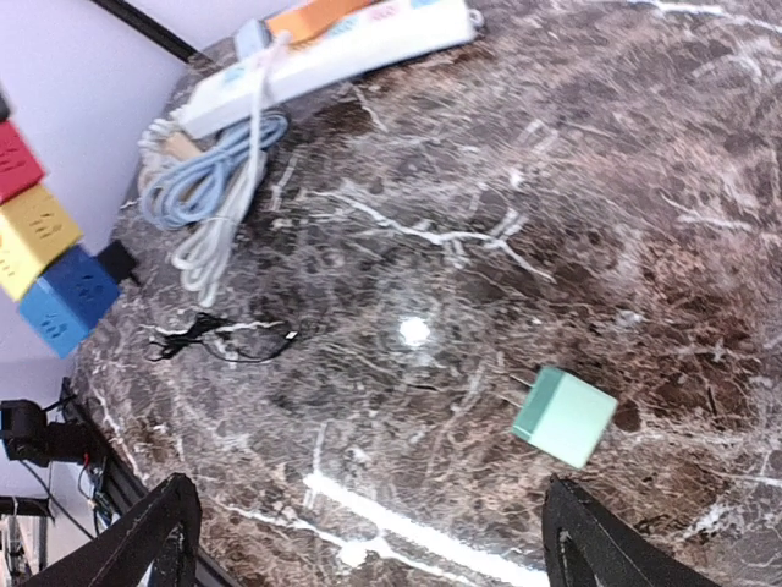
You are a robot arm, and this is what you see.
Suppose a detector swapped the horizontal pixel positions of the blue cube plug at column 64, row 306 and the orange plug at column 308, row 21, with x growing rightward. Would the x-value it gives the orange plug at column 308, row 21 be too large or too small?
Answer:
Too small
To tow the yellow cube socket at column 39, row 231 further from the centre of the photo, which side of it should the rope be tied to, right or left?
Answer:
Left
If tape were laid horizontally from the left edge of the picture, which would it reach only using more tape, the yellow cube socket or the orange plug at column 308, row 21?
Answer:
The orange plug
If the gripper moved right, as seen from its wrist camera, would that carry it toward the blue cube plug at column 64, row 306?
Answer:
No
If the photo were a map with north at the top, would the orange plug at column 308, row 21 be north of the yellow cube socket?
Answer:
Yes
